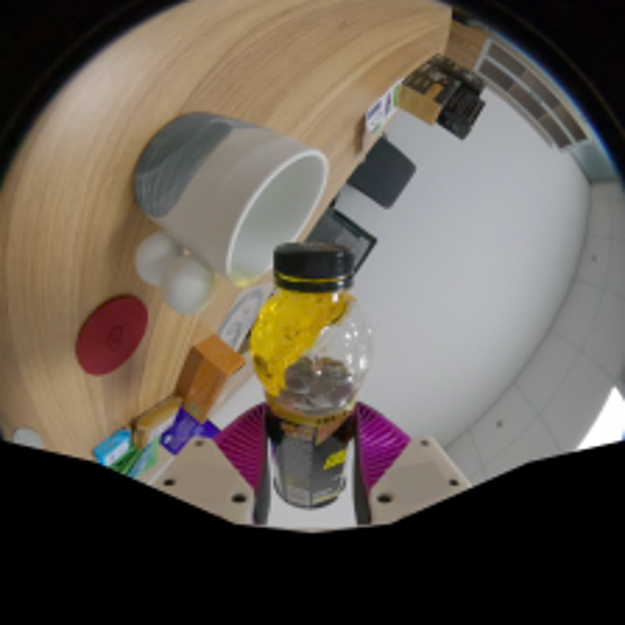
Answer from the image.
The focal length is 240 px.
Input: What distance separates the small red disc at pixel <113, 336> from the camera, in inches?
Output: 6.2 in
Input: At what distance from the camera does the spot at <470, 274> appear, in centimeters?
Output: 147.5 cm
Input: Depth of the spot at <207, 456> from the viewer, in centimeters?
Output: 8.2 cm
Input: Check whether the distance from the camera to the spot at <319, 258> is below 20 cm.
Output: yep
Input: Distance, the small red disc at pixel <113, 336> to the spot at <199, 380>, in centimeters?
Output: 22.3 cm
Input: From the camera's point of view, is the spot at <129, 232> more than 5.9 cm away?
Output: yep
